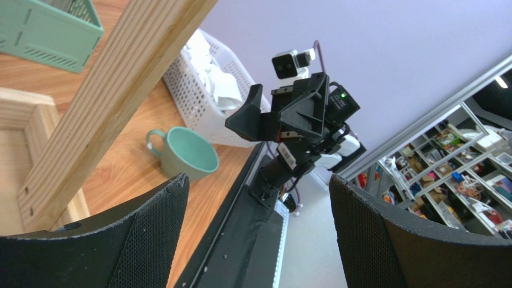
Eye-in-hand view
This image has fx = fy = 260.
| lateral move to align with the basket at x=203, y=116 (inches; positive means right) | -4.1 |
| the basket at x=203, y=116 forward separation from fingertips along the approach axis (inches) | 10.4 |
